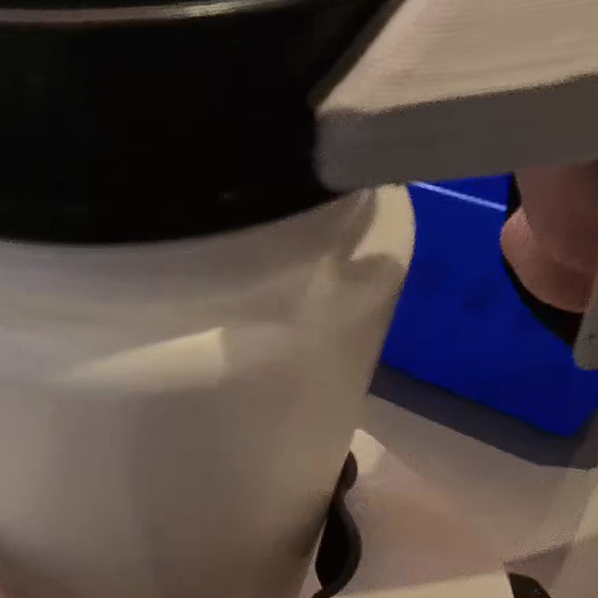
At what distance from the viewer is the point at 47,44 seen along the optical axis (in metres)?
0.05

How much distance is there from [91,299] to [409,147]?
1.15 inches

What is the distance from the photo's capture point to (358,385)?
8.3 centimetres

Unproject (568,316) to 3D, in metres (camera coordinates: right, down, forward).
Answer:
(0.058, 0.007, 0.164)

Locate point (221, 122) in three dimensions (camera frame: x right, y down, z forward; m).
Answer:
(-0.007, -0.013, 0.053)

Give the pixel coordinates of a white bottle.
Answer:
(128, 485)

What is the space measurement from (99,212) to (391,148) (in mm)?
23

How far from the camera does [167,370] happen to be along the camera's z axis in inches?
2.39

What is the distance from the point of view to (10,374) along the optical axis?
59mm

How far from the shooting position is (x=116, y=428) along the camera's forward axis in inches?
2.47

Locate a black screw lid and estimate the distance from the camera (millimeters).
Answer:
(71,98), 49 millimeters

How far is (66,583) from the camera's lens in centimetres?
8.0

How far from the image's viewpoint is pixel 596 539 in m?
0.29

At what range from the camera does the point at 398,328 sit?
35.1 cm
